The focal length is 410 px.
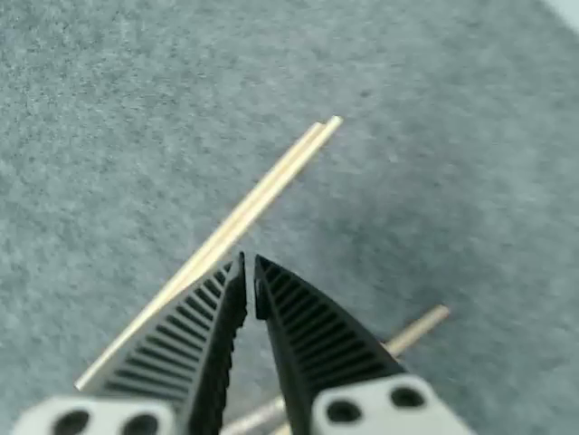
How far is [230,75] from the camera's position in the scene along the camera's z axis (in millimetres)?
241

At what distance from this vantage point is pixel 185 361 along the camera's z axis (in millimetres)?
86

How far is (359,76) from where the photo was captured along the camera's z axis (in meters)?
0.25

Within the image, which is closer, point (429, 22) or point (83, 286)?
point (83, 286)

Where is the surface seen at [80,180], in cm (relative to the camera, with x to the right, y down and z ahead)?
(-11.3, -2.0, 22.4)

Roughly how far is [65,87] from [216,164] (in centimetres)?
9.3

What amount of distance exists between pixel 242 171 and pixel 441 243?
127 mm

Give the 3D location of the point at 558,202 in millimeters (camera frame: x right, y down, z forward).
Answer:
(171, -10, 259)

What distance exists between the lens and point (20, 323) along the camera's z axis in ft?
0.70

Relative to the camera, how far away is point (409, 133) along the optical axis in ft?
0.82

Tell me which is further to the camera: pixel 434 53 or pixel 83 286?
pixel 434 53

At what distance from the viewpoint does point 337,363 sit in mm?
86

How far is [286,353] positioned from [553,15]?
0.30m

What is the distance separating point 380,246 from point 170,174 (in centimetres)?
12.8

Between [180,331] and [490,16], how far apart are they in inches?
11.06

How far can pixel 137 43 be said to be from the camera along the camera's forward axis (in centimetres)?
23.6

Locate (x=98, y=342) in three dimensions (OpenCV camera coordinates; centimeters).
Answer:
(-10.0, 6.5, 21.7)

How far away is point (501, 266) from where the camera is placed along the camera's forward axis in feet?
0.82

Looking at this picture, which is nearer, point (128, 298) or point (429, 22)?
point (128, 298)

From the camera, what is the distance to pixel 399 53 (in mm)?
257

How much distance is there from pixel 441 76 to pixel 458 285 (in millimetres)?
130
